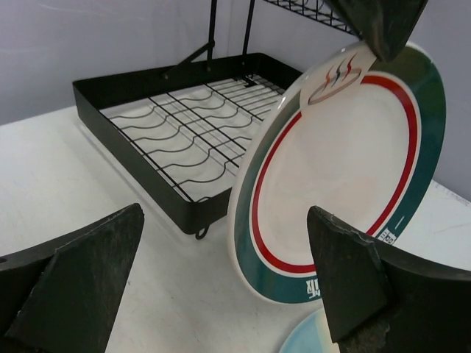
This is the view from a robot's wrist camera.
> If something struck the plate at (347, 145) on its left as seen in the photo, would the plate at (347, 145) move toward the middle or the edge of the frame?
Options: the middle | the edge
the edge
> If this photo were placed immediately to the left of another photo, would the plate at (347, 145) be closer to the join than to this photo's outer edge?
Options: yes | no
yes
